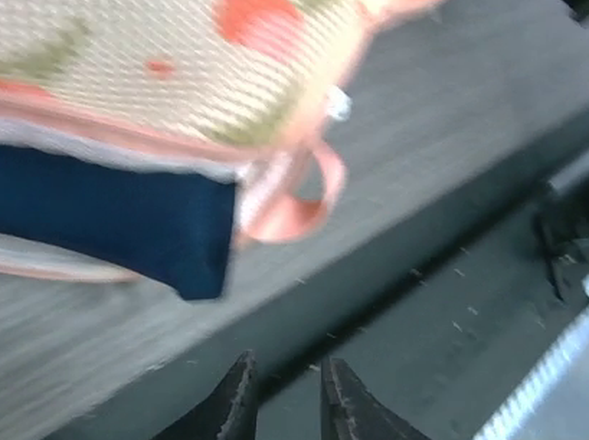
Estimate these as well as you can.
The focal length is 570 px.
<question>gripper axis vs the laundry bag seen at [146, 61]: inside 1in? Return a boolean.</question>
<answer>False</answer>
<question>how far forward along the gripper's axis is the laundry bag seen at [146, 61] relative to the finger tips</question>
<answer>Roughly 4.5cm</answer>
